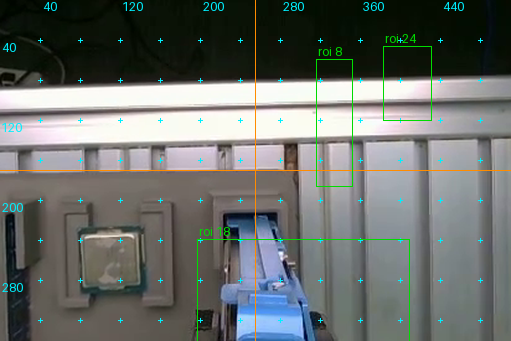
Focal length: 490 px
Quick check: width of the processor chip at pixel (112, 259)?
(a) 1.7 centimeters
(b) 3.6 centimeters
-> b
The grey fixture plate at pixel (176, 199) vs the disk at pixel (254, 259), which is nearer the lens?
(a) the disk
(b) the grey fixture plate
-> a
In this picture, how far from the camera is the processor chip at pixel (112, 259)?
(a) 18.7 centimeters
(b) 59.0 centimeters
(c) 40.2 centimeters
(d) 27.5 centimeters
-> d
